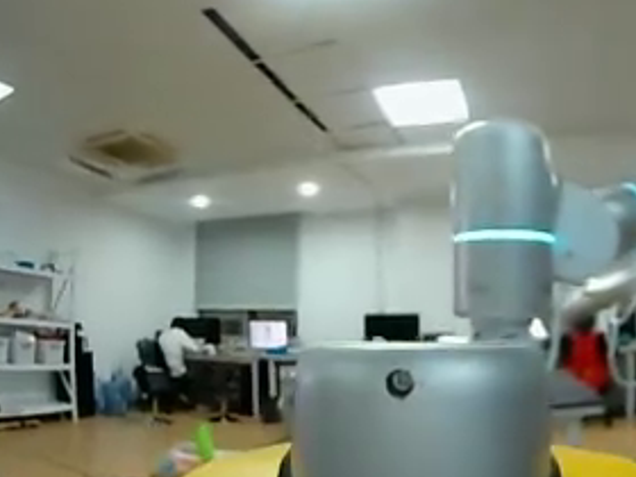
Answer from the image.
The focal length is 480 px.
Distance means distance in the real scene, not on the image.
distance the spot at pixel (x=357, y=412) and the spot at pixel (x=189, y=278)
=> 6.25 m
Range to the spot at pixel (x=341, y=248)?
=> 5.26 m
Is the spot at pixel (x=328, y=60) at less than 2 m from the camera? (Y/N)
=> N
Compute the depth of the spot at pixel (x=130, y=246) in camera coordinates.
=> 5.42 m
